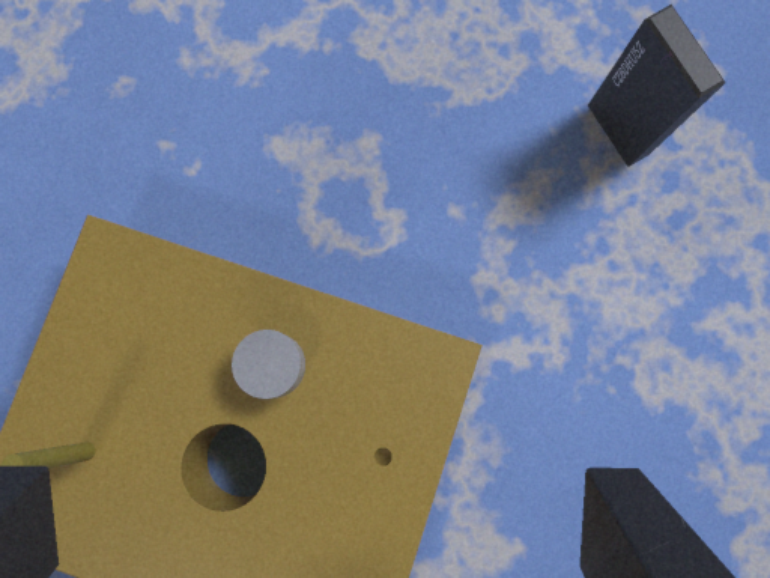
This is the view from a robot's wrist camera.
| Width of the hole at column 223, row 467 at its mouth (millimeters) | 21 mm |
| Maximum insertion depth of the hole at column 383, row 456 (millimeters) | 3 mm |
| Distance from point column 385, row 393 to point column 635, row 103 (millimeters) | 99 mm |
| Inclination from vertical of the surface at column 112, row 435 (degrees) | 90° |
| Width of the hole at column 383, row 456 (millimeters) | 4 mm |
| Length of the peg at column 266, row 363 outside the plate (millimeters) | 10 mm |
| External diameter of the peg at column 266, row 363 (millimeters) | 16 mm |
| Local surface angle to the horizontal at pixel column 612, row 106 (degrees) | 90° |
